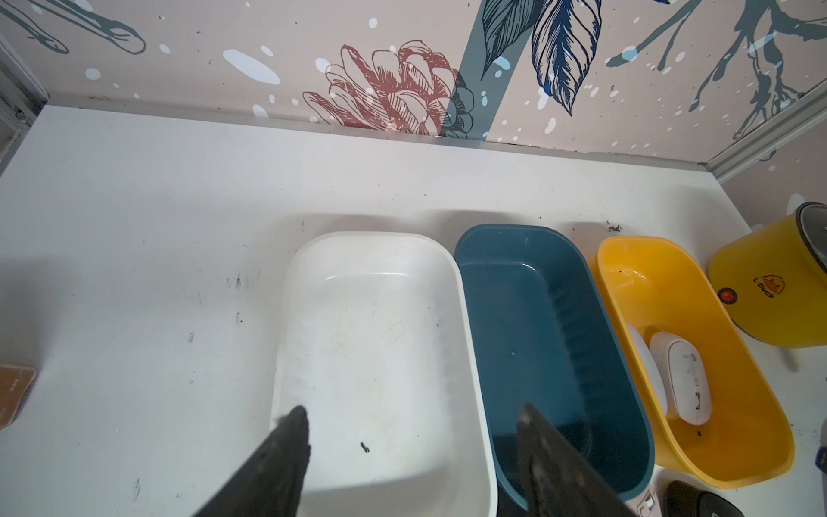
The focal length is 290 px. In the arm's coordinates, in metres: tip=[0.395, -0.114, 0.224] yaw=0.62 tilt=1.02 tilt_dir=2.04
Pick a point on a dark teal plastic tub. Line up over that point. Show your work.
Dark teal plastic tub: at (515, 228)
Spot straight below the gripper: (358, 430)
Gap right in the image ≈ 0.159 m
Gap up in the image ≈ 0.190 m
Image right, in the arm's axes = (cos(yaw), sin(yaw)) = (cos(0.62), sin(0.62)) = (0.814, 0.581)
Image up, in the arm's axes = (-sin(yaw), cos(yaw)) = (-0.581, 0.814)
Move = gap right × image right + gap up × image up = 0.159 × (0.814, 0.581) + 0.190 × (-0.581, 0.814) = (0.019, 0.247) m
Target = tip + move = (0.395, -0.114) + (0.019, 0.247) = (0.414, 0.133) m
Length of the move = √(0.019² + 0.247²) = 0.248 m
Lined up to begin with (within 0.02 m)? 0.248 ≥ 0.02, so no
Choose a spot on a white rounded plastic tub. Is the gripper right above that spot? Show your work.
White rounded plastic tub: at (371, 238)
Spot straight below the gripper: (358, 430)
Gap right in the image ≈ -0.006 m (as if seen from straight overhead; perspective puts the point's pixel right of the landing spot)
Gap up in the image ≈ 0.158 m
Image right, in the arm's axes = (cos(yaw), sin(yaw)) = (cos(0.62), sin(0.62)) = (0.814, 0.581)
Image up, in the arm's axes = (-sin(yaw), cos(yaw)) = (-0.581, 0.814)
Move = gap right × image right + gap up × image up = -0.006 × (0.814, 0.581) + 0.158 × (-0.581, 0.814) = (-0.097, 0.125) m
Target = tip + move = (0.395, -0.114) + (-0.097, 0.125) = (0.298, 0.011) m
Length of the move = √((-0.097)² + 0.125²) = 0.158 m
Lined up (within 0.02 m)? 0.158 ≥ 0.02, so no
